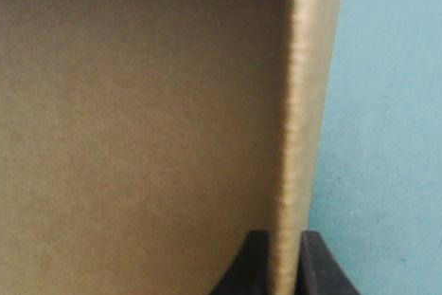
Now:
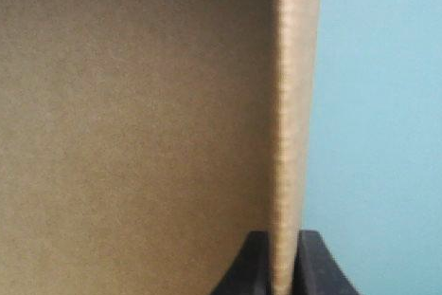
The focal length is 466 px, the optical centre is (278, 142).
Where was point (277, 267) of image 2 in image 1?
moved
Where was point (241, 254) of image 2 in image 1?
on the gripper
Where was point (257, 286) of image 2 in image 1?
on the gripper
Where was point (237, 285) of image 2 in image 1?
on the gripper
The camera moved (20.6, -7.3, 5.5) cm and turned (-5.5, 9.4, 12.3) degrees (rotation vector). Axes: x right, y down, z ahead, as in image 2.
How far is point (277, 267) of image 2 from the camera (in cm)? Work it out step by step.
Same point in image 1: it moved, so can't triangulate
Depth ~ 9.8 cm
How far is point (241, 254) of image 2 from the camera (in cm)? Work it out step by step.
Same point in image 1: it moves with the camera, so can't triangulate
Depth ~ 10.3 cm
